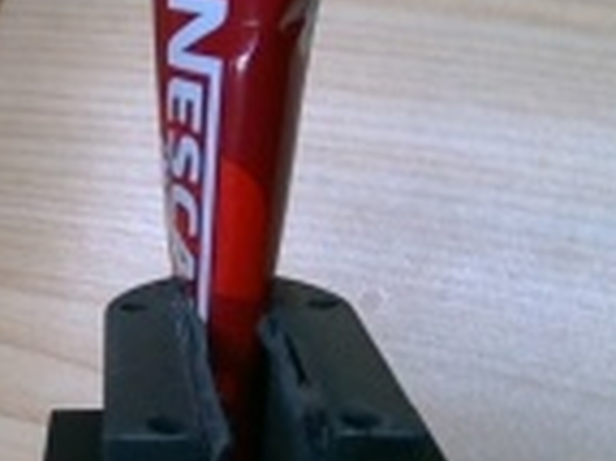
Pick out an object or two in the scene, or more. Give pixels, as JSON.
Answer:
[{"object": "red sachet", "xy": [243, 49]}]

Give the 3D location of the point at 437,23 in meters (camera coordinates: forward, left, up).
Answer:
(0.194, -0.024, 0.040)

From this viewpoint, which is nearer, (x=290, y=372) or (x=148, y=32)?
(x=290, y=372)

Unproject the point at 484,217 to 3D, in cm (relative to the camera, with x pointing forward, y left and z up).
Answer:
(17.4, -3.0, 0.2)

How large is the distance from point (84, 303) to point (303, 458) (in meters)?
0.108

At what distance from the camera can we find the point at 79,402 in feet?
0.547

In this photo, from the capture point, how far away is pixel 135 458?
0.236 feet

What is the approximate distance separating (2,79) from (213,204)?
5.23 inches

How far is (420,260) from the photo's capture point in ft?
0.562

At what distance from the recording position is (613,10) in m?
0.189

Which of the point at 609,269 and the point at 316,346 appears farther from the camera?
the point at 609,269

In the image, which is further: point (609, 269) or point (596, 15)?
point (596, 15)

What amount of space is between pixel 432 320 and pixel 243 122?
3.54 inches

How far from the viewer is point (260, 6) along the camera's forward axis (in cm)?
7.8

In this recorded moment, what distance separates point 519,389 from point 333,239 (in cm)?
4.1

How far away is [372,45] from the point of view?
0.194 m

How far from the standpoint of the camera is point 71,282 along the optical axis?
178 mm

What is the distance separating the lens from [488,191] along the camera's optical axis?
0.577 feet
